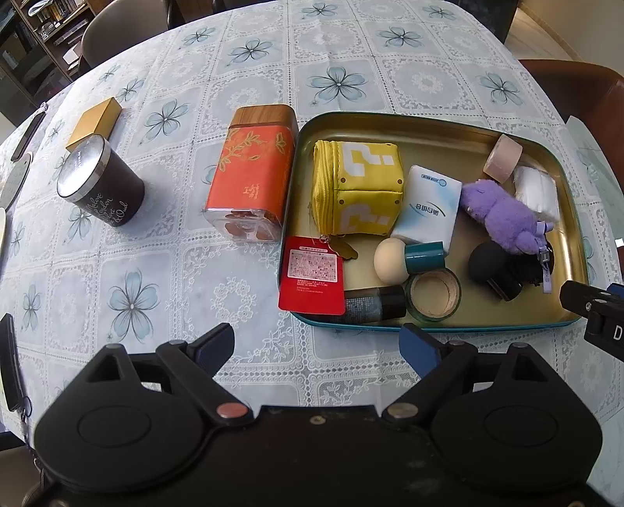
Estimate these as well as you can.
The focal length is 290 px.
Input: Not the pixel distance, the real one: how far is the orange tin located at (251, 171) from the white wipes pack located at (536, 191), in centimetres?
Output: Just about 29 cm.
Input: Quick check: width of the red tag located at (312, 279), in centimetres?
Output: Around 5 cm across.
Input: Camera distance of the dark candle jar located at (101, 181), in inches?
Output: About 9 in.
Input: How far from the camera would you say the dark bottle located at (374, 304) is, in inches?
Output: Depth: 9 in.
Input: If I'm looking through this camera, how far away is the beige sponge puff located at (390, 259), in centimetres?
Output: It's 22 cm away.
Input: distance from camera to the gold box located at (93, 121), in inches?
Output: It's 13 in away.
